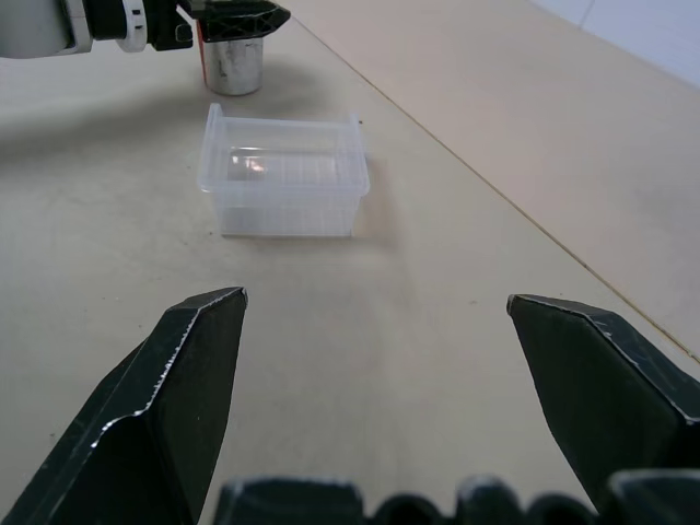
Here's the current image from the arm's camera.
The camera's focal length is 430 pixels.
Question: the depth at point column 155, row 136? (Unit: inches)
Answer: Roughly 13 inches.

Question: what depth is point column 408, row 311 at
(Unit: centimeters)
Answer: Roughly 25 centimeters.

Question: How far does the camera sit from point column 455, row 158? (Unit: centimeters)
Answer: Roughly 36 centimeters.

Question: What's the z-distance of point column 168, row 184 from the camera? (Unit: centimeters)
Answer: Roughly 30 centimeters.

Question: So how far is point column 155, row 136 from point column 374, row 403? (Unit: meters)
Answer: Roughly 0.26 meters.

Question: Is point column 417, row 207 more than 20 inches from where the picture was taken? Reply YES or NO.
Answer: NO.

